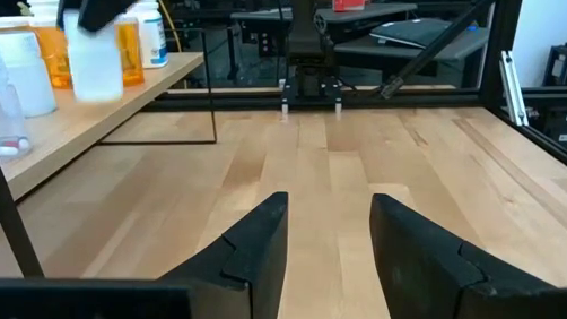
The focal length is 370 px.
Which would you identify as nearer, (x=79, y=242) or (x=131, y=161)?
(x=79, y=242)

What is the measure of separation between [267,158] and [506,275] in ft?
1.59

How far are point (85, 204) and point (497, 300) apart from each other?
48.0 centimetres

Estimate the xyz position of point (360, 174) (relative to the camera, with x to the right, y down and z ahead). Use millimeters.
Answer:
(103, 20, 485)

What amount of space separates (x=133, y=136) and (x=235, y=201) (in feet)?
0.98

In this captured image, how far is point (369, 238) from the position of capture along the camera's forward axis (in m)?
0.37

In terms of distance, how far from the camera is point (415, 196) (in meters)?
0.43

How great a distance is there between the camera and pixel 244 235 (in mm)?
77

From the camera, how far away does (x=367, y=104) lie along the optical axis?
72.5 cm

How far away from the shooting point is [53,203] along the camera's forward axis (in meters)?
0.45

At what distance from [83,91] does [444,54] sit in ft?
2.62

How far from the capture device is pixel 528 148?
53.4cm

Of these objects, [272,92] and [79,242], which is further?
[272,92]

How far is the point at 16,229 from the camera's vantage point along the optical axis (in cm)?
19.5

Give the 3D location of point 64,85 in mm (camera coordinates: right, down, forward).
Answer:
(-217, -74, 369)

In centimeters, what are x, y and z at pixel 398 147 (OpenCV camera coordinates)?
(17.7, -1.8, 55.8)

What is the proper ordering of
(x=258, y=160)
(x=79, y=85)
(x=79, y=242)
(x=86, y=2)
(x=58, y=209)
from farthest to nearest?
(x=258, y=160)
(x=58, y=209)
(x=79, y=242)
(x=79, y=85)
(x=86, y=2)

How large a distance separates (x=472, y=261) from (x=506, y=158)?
527mm

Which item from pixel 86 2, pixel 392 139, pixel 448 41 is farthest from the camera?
pixel 448 41

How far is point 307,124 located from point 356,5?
2.332ft

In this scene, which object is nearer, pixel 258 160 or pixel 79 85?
pixel 79 85

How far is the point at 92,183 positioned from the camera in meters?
0.49

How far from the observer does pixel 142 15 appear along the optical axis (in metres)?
0.42
